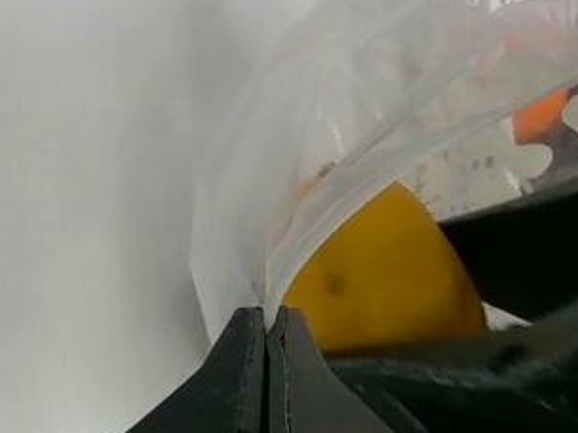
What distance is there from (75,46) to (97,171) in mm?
63

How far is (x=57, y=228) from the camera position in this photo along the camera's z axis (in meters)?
0.344

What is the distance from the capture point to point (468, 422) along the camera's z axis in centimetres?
16.6

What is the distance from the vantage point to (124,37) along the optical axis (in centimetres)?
37.7

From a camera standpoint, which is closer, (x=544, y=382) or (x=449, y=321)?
(x=544, y=382)

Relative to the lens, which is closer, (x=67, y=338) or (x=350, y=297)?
(x=350, y=297)

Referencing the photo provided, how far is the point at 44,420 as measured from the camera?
329 millimetres

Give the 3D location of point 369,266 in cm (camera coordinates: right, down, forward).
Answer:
(2.2, 1.4, 20.6)

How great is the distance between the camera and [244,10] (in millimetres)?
419

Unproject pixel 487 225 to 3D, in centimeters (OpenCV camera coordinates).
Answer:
(6.1, 0.3, 23.1)

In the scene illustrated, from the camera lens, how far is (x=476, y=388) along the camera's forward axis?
159 mm

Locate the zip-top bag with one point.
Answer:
(367, 99)

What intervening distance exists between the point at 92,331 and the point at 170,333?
40 mm

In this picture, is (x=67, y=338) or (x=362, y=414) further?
(x=67, y=338)

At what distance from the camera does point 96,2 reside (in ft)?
1.216

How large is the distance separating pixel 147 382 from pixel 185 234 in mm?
77

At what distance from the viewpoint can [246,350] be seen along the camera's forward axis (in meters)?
0.118

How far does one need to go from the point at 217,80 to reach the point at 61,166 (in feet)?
0.331
